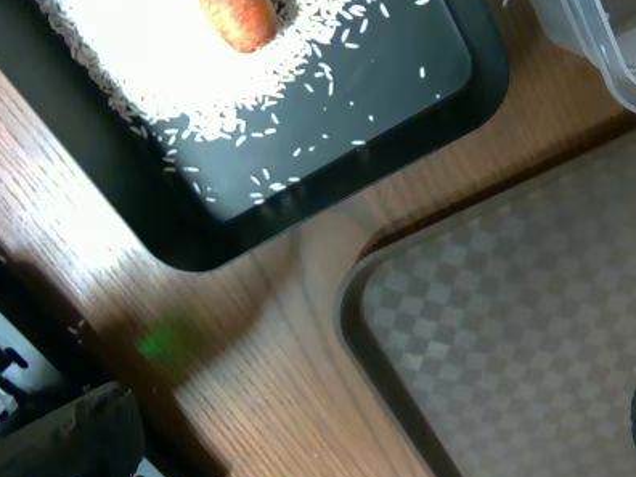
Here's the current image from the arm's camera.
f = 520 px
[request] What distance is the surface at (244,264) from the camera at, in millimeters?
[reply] About 305 mm.
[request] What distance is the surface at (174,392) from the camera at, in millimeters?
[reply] About 351 mm.
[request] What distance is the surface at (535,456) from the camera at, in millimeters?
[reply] About 335 mm.
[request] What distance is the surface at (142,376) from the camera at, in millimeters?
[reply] About 349 mm.
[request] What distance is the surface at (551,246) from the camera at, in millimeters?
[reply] About 273 mm.
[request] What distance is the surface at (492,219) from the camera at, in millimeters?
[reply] About 271 mm.
